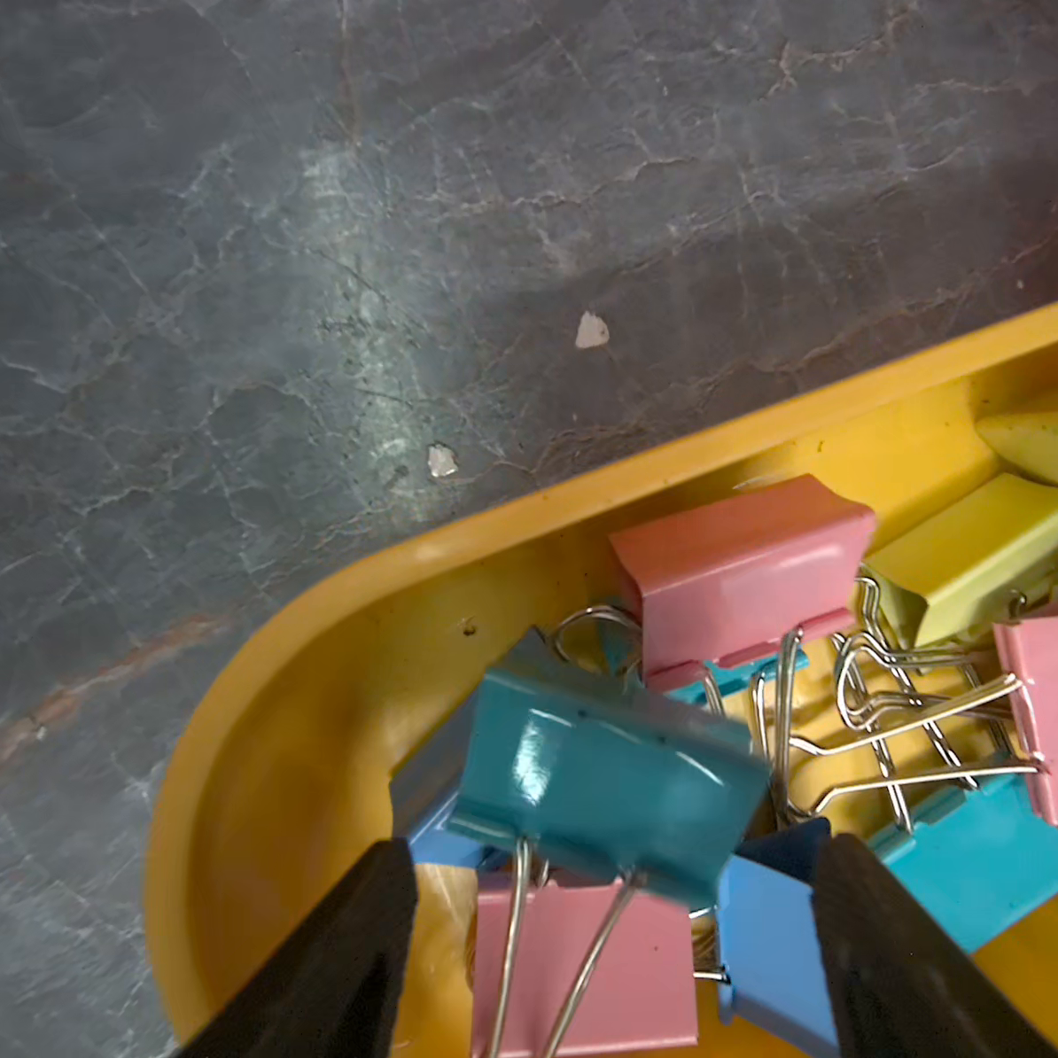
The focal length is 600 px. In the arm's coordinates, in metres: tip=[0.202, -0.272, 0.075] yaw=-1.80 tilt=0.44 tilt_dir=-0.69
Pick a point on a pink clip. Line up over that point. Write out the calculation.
Pink clip: at (646, 986)
Going straight down, the gripper lands at: (566, 710)
Gap right in the picture ≈ 0.012 m
Gap up in the picture ≈ -0.044 m
Picture right, in the arm's axes = (cos(yaw), sin(yaw)) = (cos(-1.80), sin(-1.80)) = (-0.227, -0.974)
Picture up, in the arm's axes = (-sin(yaw), cos(yaw)) = (0.974, -0.227)
Move = gap right × picture right + gap up × picture up = 0.012 × (-0.227, -0.974) + (-0.044) × (0.974, -0.227) = (-0.046, -0.002) m
Goal = tip + move = (0.202, -0.272) + (-0.046, -0.002) = (0.156, -0.274) m
Length of the move = √((-0.046)² + (-0.002)²) = 0.046 m
Lined up to begin with (within 0.02 m)? 0.046 ≥ 0.02, so no
